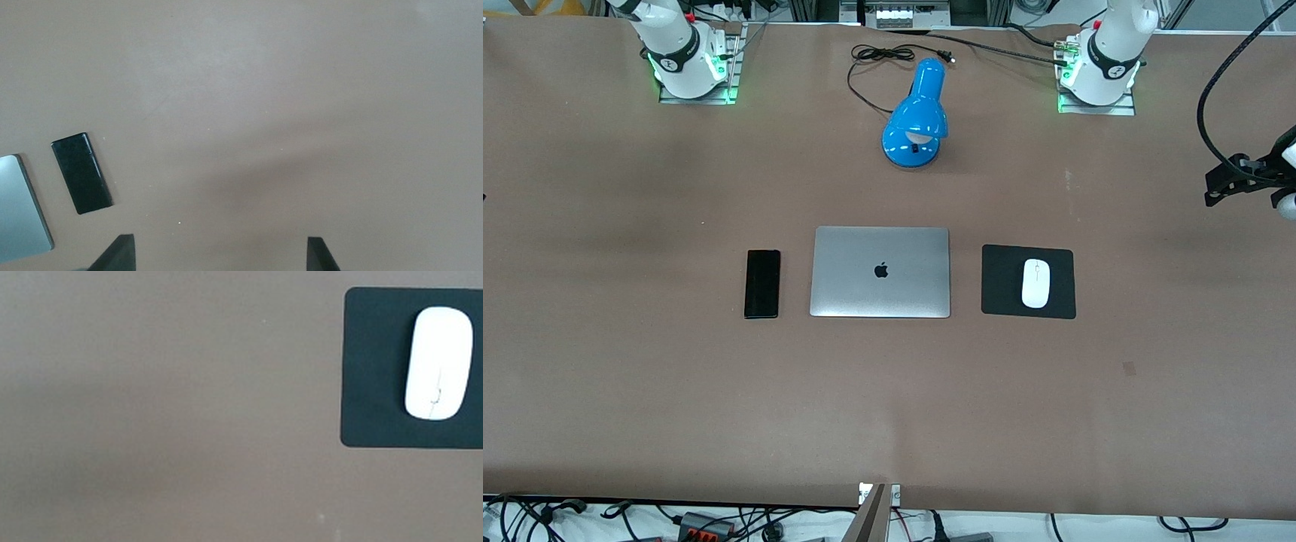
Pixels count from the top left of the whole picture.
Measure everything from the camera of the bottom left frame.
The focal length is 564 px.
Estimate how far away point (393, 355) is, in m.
0.565
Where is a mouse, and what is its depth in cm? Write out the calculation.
Pixel: (440, 364)
Opposite edges: (431, 419), (447, 307)
Size in the image = √((447 − 431)² + (419 − 307)²) = 113 px
Real size ≈ 11.1 cm
Distance from the camera = focal length × real size / size in the image = 564 × 11.1 / 113 = 55.4 cm
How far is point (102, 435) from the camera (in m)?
0.580
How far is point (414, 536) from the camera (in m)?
0.588
